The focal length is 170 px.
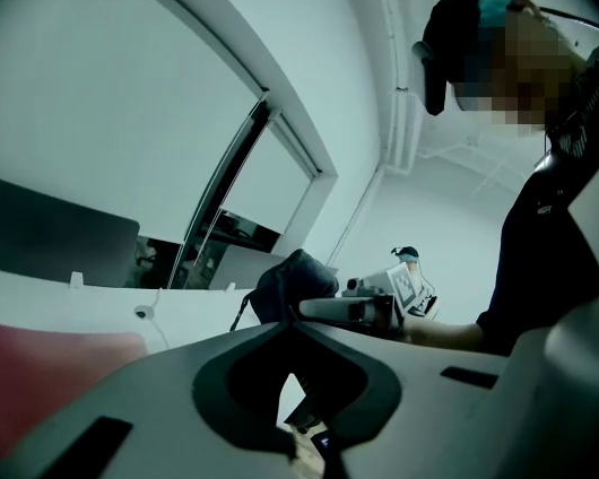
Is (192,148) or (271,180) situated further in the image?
(271,180)

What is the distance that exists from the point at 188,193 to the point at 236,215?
39.1cm

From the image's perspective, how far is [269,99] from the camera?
914mm

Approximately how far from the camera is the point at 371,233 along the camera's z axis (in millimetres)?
2313

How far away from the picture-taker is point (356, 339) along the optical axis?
83 mm

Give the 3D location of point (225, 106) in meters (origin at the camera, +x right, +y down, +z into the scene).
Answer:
(-0.367, -0.685, 0.697)

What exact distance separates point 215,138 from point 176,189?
325mm

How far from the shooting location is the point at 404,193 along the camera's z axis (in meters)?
2.227

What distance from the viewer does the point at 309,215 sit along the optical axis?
5.079 feet

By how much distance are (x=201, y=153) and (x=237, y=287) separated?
2.523 ft

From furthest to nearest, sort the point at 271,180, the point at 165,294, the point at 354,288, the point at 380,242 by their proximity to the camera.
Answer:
the point at 380,242
the point at 271,180
the point at 165,294
the point at 354,288

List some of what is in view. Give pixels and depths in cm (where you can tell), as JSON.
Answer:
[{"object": "dark monitor", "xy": [28, 238]}, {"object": "cloth", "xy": [294, 280], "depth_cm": 20.4}]

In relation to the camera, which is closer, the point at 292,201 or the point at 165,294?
the point at 165,294

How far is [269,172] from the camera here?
1177mm

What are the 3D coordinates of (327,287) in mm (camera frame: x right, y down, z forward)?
(33, 57, 198)

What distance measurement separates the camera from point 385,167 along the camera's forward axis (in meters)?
2.377

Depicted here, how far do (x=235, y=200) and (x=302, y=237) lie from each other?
68.9 centimetres

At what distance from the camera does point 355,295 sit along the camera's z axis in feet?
0.903
